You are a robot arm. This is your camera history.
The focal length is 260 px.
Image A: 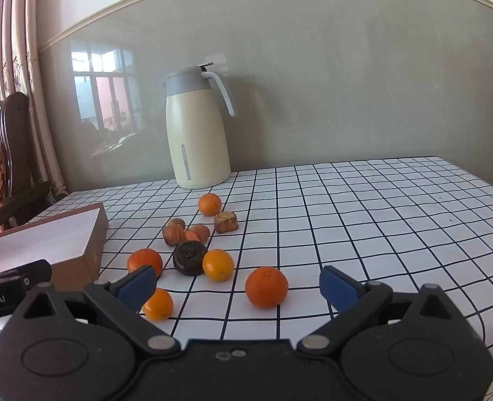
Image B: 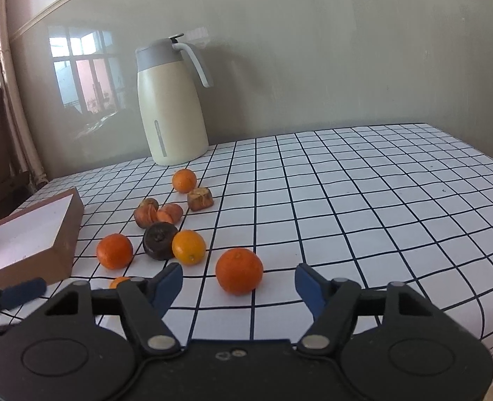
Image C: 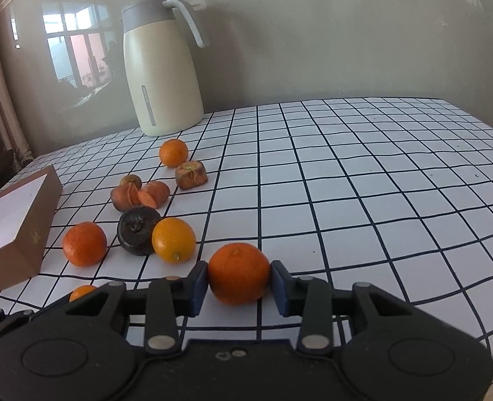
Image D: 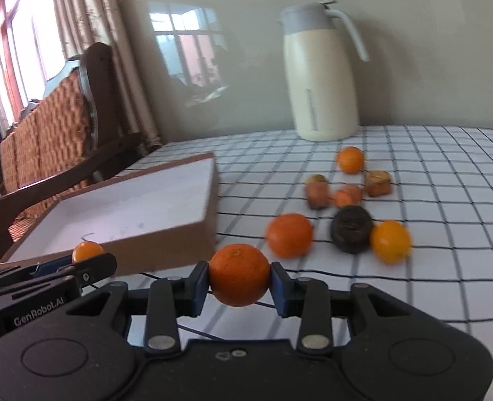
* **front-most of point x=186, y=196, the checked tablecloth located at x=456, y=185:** checked tablecloth located at x=456, y=185
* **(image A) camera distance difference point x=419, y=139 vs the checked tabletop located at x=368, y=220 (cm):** 25.8
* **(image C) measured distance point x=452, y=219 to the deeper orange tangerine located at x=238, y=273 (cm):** 19.4
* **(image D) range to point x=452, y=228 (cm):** 19.7
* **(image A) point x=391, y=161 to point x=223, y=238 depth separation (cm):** 22.8
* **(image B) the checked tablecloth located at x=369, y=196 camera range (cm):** 31.0
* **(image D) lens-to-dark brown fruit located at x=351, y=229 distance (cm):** 20.8
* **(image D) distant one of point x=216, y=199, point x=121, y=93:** point x=121, y=93
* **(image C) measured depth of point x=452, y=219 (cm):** 17.6
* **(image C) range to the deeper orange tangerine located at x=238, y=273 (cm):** 12.2
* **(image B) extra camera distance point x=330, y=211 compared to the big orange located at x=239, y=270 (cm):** 9.7
